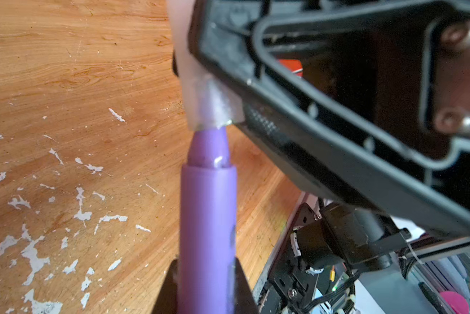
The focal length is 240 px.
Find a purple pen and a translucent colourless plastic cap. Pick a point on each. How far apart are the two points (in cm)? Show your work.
Purple pen: at (208, 173), depth ≈ 5.7 cm
Translucent colourless plastic cap: at (211, 102), depth ≈ 6.0 cm
Gap in the image plane ≈ 1.6 cm
Depth gap = 6.0 - 5.7 = 0.3 cm
Distance = √(gap in the image plane² + depth gap²) = √(1.6² + 0.3²) = 1.6 cm
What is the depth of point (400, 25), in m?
0.068
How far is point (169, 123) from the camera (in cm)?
41.0
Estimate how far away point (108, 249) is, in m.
0.254
